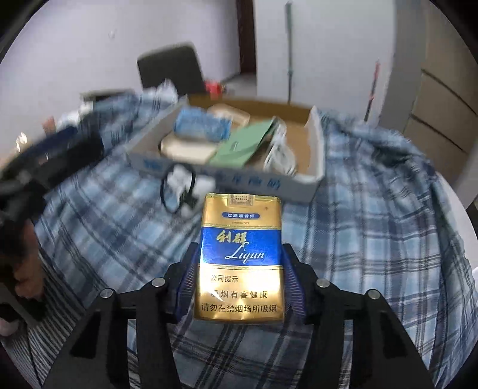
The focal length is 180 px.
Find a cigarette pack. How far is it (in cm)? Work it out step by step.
Location: (240, 254)
Edge pixels: (199, 257), (281, 259)
Size in the image = sqrt((281 - 199)^2 + (259 - 257)^2) = 82 px
Physical size: about 4.9 cm
Depth = focal length * physical size / size in the image = 180 * 4.9 / 82 = 10.8 cm
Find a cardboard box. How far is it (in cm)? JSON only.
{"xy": [302, 182], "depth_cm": 16.4}
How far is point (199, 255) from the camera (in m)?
0.106
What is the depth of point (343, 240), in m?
0.152
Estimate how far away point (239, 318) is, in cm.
8.6
